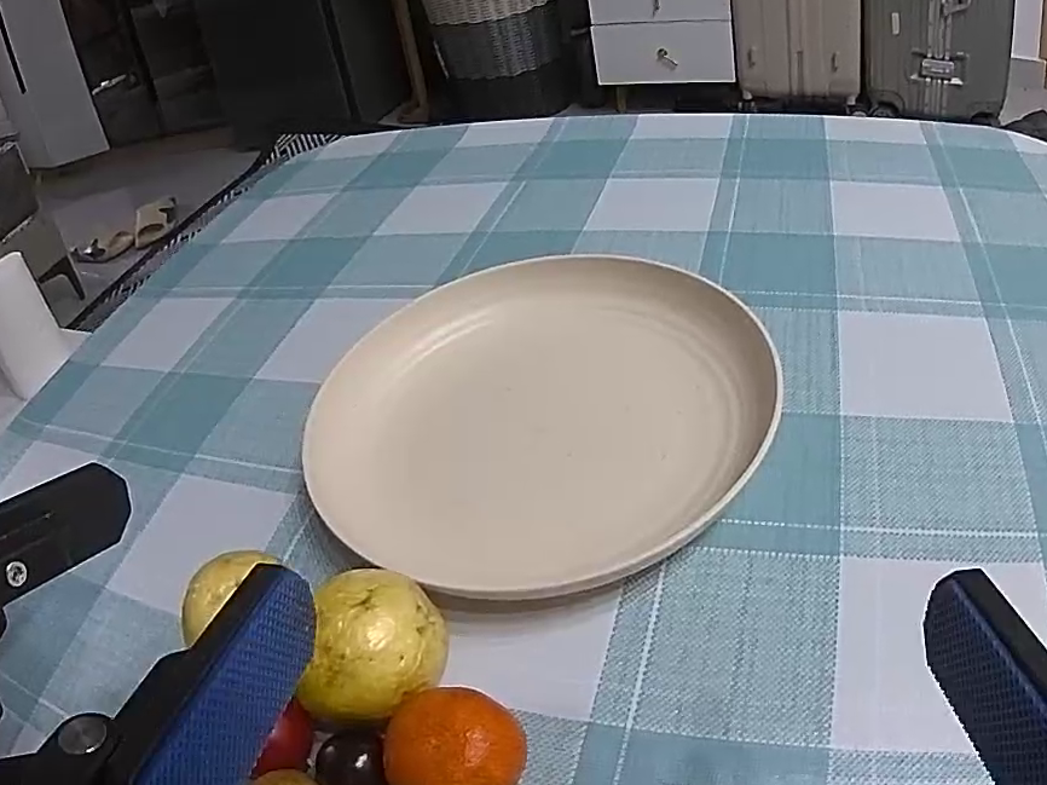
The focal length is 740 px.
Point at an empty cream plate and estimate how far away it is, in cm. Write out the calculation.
Position in the image: (544, 432)
Edge pixels: (306, 488), (781, 369)
Size in pixels = √((781 - 306)² + (488 - 369)²) = 490 px
Physical size ≈ 19.3 cm
Distance from the camera = focal length · physical size / size in pixels = 740 · 19.3 / 490 = 29.1 cm
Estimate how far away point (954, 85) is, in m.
1.464
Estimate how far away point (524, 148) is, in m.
0.567
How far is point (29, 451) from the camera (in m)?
0.346
